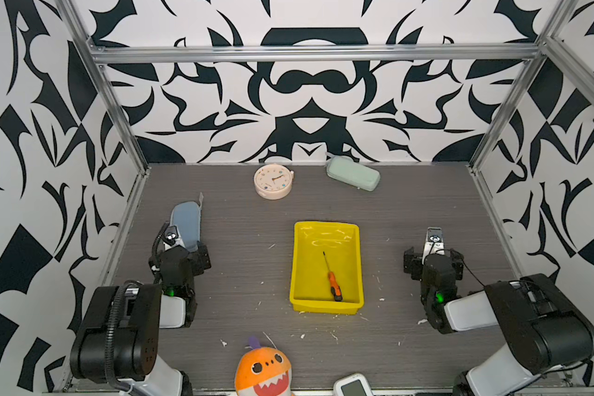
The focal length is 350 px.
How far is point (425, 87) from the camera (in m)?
1.06
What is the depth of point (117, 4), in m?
0.87
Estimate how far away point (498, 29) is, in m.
0.92
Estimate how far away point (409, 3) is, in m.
0.88
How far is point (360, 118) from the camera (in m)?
1.15
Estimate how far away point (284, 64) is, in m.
1.01
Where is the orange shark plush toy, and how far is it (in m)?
(263, 378), 0.721 m
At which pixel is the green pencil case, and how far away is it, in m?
(365, 177), 1.167 m
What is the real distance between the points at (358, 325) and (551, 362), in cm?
46.8
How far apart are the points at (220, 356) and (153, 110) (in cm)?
75.8
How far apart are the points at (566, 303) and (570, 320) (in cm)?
2.7
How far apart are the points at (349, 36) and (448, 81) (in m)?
0.34
